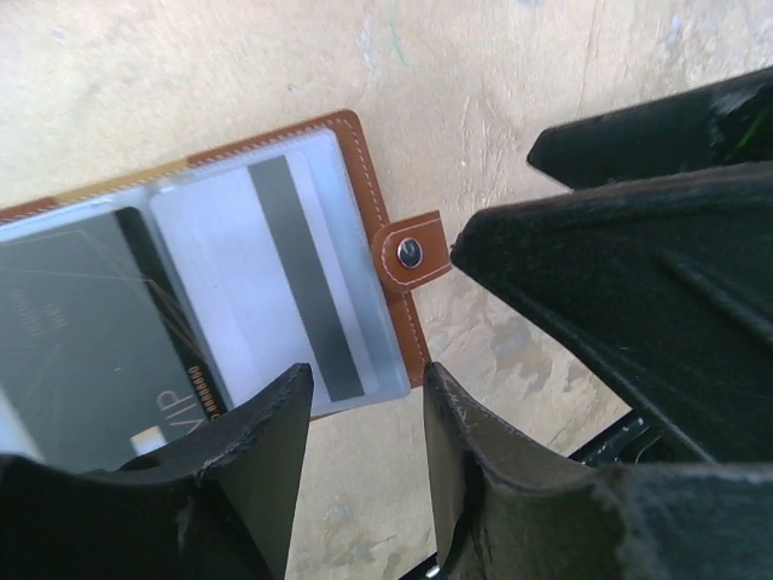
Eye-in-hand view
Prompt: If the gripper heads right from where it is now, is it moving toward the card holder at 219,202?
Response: nope

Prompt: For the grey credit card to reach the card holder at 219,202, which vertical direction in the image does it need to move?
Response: up

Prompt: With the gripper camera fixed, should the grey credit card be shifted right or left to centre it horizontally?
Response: right

